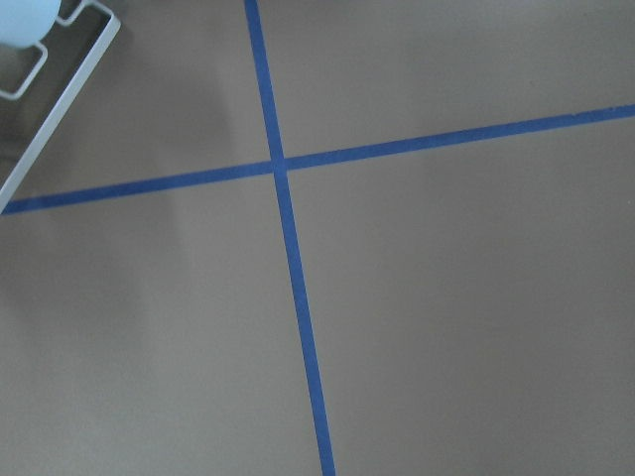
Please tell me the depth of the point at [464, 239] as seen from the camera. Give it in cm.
35.6
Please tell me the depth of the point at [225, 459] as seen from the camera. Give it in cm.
35.4
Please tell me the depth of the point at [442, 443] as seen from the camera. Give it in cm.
36.1
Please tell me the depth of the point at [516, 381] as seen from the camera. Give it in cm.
36.2
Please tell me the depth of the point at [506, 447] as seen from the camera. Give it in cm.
36.4
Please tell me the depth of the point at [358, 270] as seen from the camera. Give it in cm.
35.3
